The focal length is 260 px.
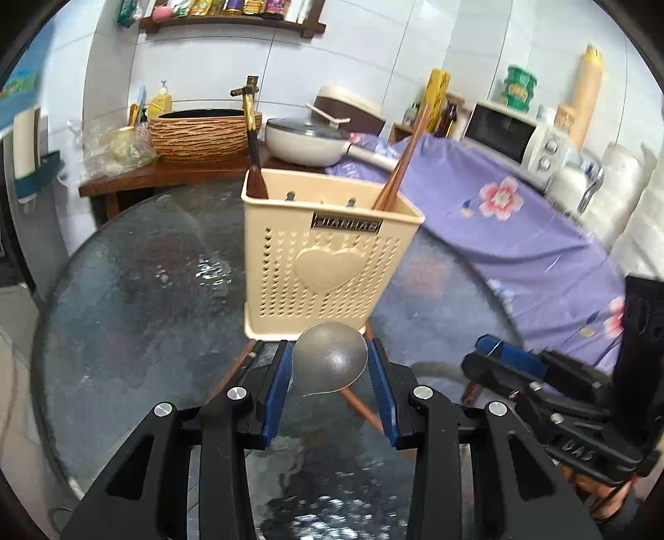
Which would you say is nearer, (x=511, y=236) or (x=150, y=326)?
(x=150, y=326)

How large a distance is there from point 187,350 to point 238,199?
0.362 metres

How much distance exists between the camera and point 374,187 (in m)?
0.235

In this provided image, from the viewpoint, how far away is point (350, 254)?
7.78 inches

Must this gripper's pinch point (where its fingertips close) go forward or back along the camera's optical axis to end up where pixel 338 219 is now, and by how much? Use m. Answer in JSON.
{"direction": "forward", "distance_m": 0.045}

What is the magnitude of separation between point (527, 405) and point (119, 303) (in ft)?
1.268

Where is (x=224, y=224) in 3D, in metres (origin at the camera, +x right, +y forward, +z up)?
(-0.185, 0.405, 0.094)

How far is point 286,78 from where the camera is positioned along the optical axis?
81.4 cm

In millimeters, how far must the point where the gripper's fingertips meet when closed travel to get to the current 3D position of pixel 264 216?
94

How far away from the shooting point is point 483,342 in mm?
155

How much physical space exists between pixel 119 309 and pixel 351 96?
0.981 metres

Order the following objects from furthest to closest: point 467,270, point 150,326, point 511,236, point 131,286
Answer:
1. point 511,236
2. point 467,270
3. point 131,286
4. point 150,326

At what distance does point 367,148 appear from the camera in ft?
2.448

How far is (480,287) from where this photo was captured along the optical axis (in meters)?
0.444

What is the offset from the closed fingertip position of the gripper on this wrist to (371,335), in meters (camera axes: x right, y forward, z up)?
(0.046, 0.159, -0.030)

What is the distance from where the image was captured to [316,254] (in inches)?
7.52

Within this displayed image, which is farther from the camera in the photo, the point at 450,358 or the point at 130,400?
the point at 450,358

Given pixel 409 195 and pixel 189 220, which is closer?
pixel 189 220

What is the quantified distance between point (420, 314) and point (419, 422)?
0.293 metres

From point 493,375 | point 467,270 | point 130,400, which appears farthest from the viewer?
point 467,270

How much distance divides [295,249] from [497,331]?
1.194 feet

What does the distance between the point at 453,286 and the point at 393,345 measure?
20.6 cm

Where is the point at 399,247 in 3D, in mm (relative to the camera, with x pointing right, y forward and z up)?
(55, 204, 27)

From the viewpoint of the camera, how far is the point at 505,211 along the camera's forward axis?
651 mm

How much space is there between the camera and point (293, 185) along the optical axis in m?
0.217

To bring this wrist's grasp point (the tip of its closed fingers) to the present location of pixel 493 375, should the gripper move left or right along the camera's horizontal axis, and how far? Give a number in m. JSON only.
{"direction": "right", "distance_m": 0.090}

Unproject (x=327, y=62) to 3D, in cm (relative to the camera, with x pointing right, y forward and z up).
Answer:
(-1.8, 81.1, 94.6)
